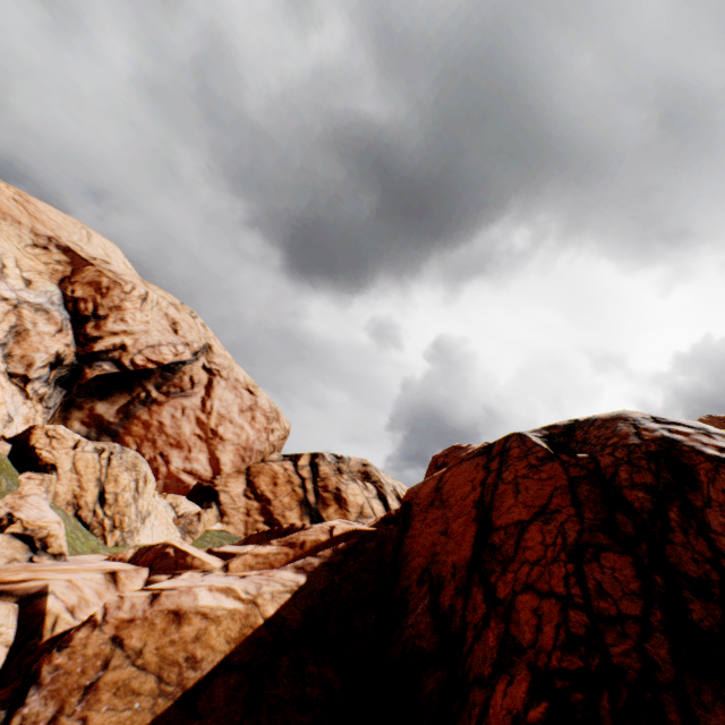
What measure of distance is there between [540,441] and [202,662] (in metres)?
13.2

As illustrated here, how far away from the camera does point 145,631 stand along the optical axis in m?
9.27

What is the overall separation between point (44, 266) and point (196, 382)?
1609 cm

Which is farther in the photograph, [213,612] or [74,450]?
[74,450]

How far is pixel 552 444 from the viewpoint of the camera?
14805mm

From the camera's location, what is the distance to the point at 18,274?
28.3 meters

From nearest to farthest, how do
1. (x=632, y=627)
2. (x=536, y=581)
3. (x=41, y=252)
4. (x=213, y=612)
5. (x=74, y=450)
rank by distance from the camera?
(x=632, y=627) < (x=536, y=581) < (x=213, y=612) < (x=74, y=450) < (x=41, y=252)

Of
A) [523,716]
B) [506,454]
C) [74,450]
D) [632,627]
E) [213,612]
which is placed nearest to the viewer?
[523,716]

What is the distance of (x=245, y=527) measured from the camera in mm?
33406

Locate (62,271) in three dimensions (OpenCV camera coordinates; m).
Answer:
(-26.71, -8.13, 32.31)

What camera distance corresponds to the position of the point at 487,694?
26.9 ft

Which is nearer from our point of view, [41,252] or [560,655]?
[560,655]

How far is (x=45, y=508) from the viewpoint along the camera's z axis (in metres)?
18.0

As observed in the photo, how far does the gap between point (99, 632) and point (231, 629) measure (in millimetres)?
3189

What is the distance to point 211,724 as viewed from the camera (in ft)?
28.3

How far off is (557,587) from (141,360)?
36.2 m

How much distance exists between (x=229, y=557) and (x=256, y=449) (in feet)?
81.2

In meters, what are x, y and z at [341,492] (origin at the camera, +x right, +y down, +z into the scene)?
(-2.27, 14.07, 39.31)

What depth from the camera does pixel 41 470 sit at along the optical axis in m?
20.6

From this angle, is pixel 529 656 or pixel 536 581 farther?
pixel 536 581

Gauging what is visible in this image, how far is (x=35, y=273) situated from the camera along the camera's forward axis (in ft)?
96.7

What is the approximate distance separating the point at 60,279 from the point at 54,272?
0.92m

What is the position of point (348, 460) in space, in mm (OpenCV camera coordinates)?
(-1954, 13524, 50031)
